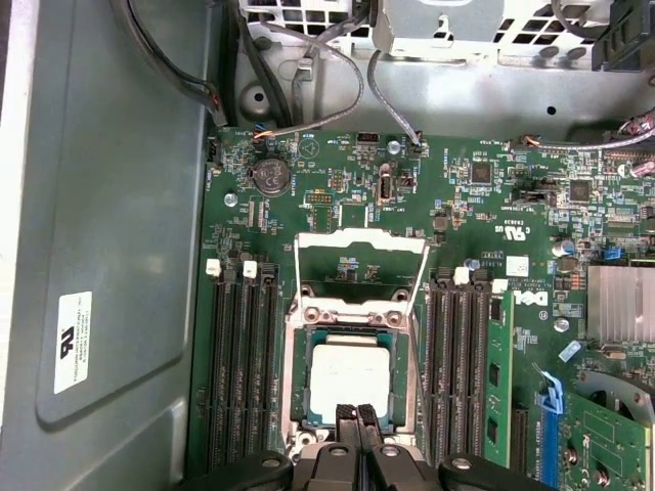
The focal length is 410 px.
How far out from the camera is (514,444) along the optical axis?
221 mm

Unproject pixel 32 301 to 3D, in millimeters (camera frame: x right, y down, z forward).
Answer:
(-81, 14, 109)

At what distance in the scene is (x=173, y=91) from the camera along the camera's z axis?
0.196m

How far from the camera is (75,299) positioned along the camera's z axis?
0.128m

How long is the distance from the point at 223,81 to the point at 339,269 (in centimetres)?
13.9

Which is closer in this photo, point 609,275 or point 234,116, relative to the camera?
point 609,275

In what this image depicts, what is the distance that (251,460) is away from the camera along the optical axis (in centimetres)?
9.8

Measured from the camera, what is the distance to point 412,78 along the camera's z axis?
0.842 feet

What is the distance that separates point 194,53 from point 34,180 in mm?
141

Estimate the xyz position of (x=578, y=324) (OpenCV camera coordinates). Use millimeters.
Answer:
(145, 43, 231)

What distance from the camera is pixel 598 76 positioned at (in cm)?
25.4

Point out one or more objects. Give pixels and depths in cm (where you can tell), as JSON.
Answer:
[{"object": "cpu cover", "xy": [359, 240]}, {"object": "green motherboard", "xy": [338, 183], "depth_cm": 23.9}]

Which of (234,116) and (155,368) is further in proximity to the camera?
(234,116)

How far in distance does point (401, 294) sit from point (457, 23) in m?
0.138

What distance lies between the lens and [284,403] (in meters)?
0.229

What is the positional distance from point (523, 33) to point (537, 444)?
0.783 ft

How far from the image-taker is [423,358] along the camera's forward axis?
0.231 m

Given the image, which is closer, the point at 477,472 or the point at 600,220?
the point at 477,472
